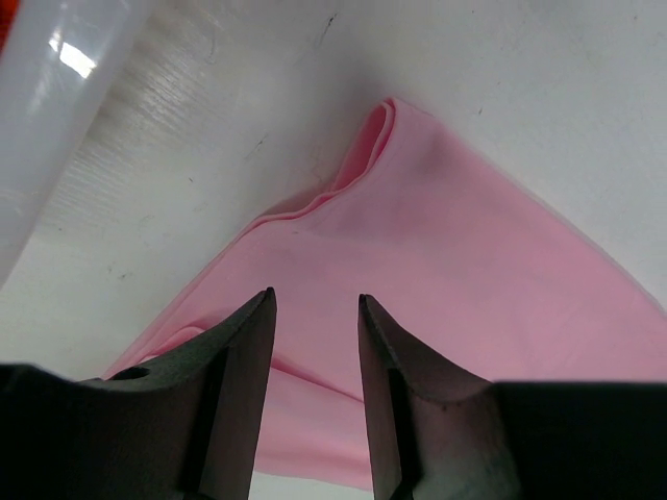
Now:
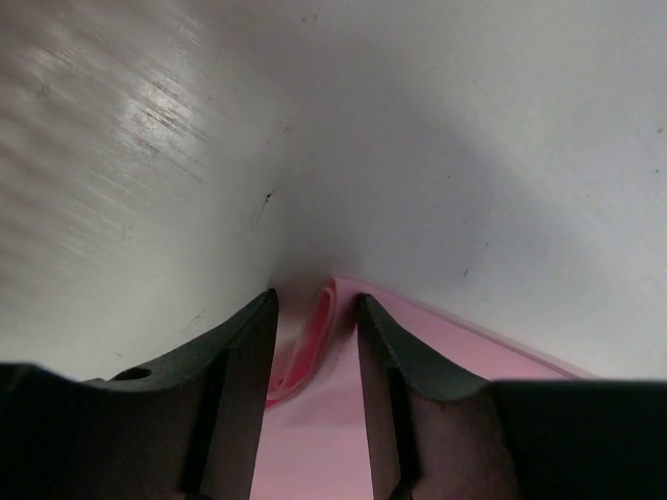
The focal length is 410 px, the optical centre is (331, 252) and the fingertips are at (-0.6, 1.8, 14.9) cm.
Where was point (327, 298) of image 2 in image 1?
[382, 112]
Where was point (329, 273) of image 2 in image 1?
[388, 91]
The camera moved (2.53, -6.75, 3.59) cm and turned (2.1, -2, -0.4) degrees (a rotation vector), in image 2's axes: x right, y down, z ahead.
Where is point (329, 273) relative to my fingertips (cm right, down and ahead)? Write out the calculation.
Same point in image 1: (388, 91)
Lens distortion: small
Without the rotation = (388, 91) rotated by (-2.1, 2, 0.4) degrees = (403, 108)
Shift in y = 108 - 273 = -165 px
Pixels from centre = 108 - 252 = -144 px
Depth = (focal length * move down - pixels from centre * move ahead) / shift = (410 * (-6.75) - (-144) * 3.59) / (-165) = (-2767.5 - (-516.96)) / (-165) = -2250.54 / (-165) = 13.6 cm
Right of the camera = (x - centre x) * depth / focal length = (329 - 331) * 13.6 / 410 = -0.1 cm
Down from the camera = (y - centre y) * depth / focal length = (273 - 252) * 13.6 / 410 = 0.7 cm
Offset = (right, down, depth) - fingertips = (-0.1, 0.7, 13.6) - (-0.6, 1.8, 14.9) = (0.5, -1.1, -1.3) cm
Is that point where the fingertips would close? maybe
